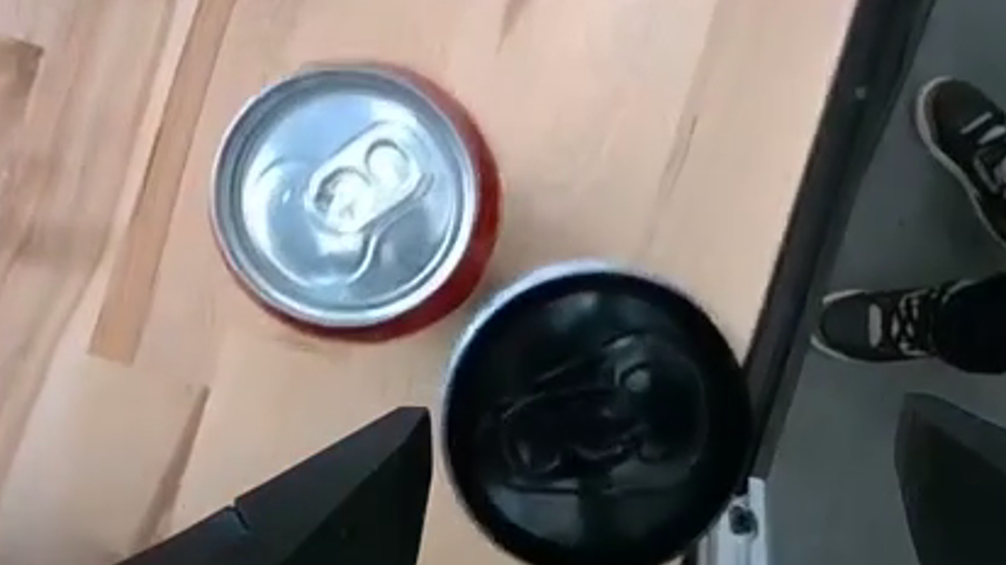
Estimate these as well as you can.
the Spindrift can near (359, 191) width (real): 6 cm
